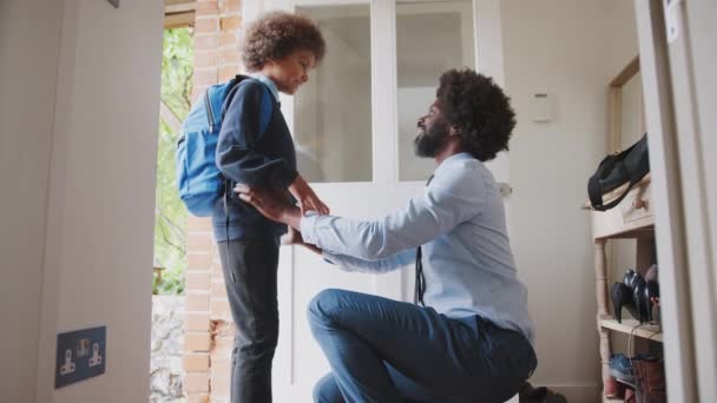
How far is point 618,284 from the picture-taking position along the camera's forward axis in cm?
203

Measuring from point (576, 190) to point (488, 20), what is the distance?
0.98m

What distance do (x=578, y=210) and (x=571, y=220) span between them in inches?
2.5

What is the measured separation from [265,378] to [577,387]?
175 cm

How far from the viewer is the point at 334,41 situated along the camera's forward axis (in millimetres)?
2260

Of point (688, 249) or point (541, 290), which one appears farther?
point (541, 290)

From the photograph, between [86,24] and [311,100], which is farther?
[311,100]

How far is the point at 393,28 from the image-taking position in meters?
2.20

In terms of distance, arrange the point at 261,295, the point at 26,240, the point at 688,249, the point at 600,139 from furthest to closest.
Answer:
the point at 600,139
the point at 261,295
the point at 26,240
the point at 688,249

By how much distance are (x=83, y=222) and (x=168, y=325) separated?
2.24m

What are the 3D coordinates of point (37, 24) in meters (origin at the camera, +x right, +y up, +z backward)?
(-0.58, 0.32, -0.95)

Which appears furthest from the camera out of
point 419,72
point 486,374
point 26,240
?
point 419,72

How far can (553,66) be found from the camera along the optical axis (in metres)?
2.68

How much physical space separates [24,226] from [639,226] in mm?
1770

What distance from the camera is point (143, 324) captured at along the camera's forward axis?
47.6 inches

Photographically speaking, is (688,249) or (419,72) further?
(419,72)

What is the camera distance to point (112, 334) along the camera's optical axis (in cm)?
111

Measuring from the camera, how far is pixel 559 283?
8.38 feet

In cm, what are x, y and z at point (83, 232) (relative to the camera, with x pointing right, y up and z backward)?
(-54, -6, -103)

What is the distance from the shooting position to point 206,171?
1349mm

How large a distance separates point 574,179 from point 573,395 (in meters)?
1.03

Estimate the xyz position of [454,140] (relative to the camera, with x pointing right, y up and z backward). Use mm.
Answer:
(254, 160, -1393)

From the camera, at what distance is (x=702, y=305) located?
650 mm
